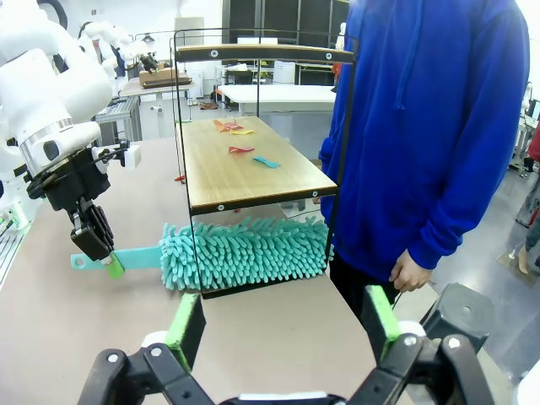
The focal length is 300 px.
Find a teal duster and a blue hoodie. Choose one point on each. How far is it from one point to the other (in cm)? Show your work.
Teal duster: pixel (244, 251), depth ≈ 45.1 cm
Blue hoodie: pixel (421, 126), depth ≈ 41.3 cm
Offset in the image plane ≈ 33.0 cm
Depth offset = 45.1 − 41.3 = 3.8 cm
Total distance = √(offset in the image plane² + depth offset²) = √(33.0² + 3.8²) = 33.2 cm
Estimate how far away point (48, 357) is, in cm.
30.9
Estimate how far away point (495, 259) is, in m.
1.734
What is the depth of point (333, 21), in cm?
628.8
